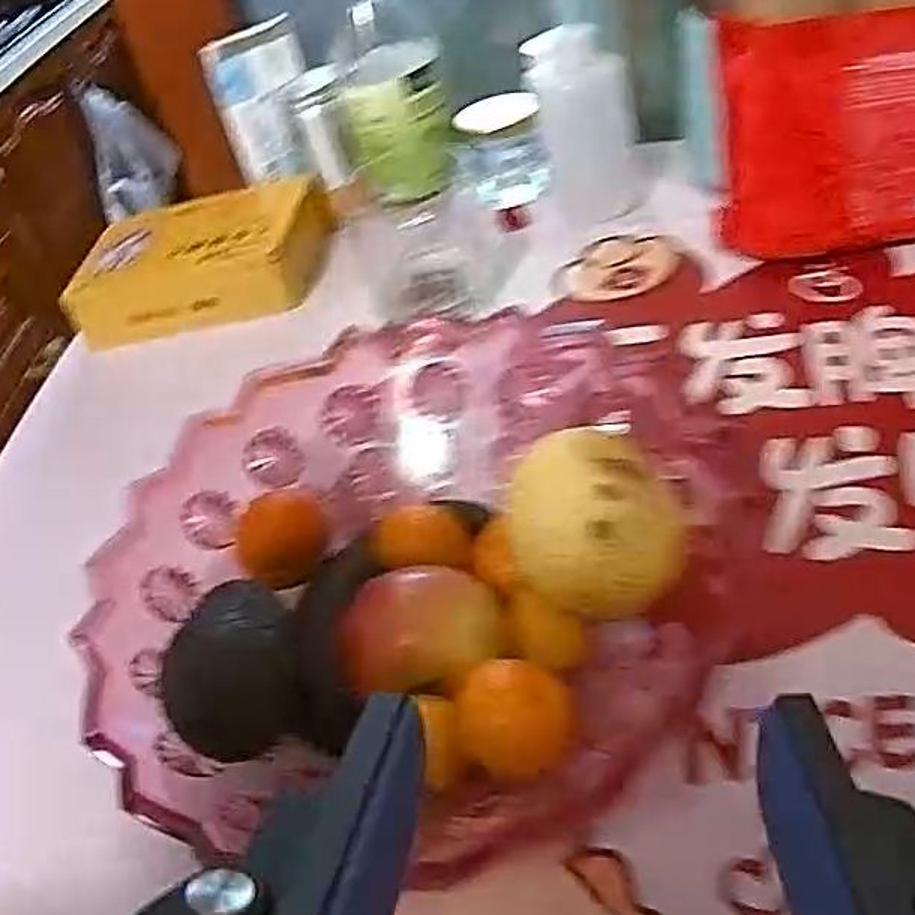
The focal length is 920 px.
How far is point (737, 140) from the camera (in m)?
0.487
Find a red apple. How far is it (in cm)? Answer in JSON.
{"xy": [416, 626], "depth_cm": 32.4}
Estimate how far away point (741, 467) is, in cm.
43.2
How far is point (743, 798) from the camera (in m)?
0.324
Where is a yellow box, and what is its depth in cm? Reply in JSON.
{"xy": [240, 254], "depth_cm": 55.6}
